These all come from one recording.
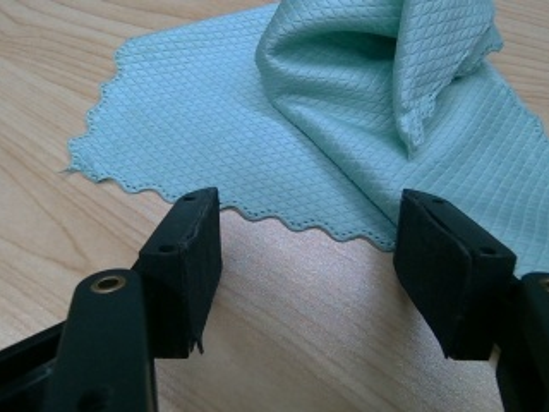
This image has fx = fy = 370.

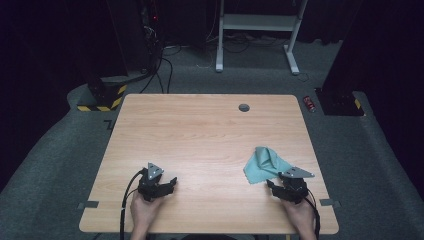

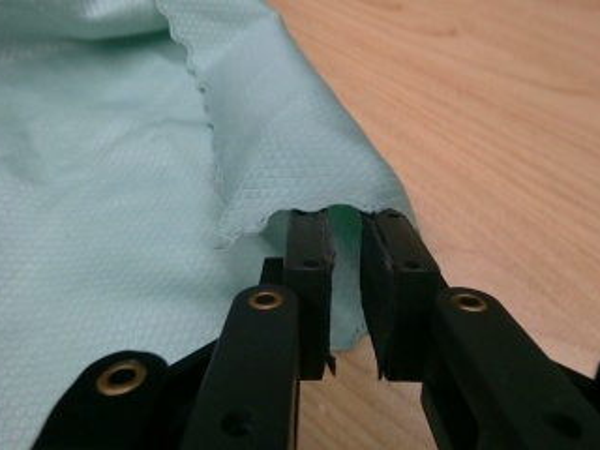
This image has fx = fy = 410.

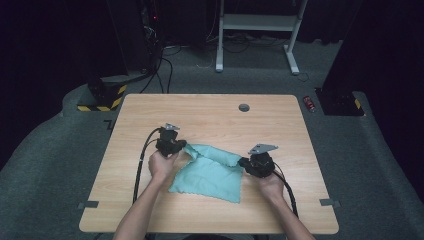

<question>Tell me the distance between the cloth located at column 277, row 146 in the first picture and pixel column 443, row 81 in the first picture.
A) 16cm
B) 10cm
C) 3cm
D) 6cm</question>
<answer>D</answer>
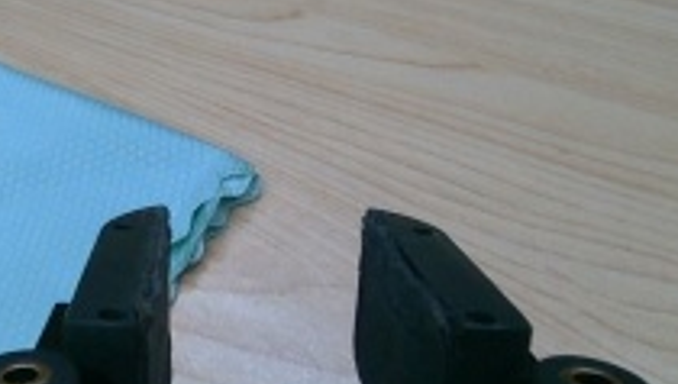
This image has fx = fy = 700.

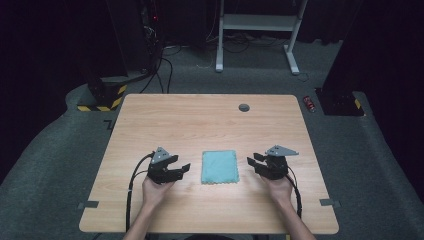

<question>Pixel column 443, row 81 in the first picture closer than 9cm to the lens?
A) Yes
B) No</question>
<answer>B</answer>
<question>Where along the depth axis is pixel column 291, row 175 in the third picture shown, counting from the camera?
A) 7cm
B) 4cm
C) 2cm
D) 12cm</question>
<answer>D</answer>
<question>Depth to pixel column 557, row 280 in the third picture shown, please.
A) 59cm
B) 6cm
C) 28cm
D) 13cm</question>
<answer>D</answer>
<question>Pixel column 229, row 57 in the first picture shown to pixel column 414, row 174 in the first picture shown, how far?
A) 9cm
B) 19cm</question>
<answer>A</answer>
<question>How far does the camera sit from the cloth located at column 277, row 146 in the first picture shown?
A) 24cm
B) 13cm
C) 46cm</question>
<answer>B</answer>
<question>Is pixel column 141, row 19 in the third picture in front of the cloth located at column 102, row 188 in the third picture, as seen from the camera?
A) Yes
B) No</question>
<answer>B</answer>
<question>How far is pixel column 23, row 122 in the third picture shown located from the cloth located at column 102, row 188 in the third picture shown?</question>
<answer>6cm.</answer>
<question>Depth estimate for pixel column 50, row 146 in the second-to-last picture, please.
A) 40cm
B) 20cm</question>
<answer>B</answer>
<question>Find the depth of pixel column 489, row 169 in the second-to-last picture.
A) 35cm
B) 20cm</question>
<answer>B</answer>
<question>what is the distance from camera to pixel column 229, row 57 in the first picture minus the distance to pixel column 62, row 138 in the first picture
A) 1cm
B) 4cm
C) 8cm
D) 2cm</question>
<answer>D</answer>
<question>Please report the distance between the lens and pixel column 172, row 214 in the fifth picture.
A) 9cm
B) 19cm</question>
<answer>B</answer>
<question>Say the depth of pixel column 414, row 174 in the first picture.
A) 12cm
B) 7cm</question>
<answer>A</answer>
